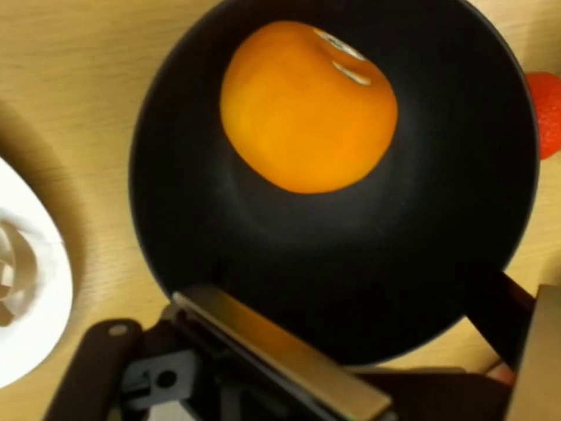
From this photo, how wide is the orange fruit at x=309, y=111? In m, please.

0.078 m

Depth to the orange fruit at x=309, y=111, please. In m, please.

The camera is 0.174 m from the orange fruit at x=309, y=111.

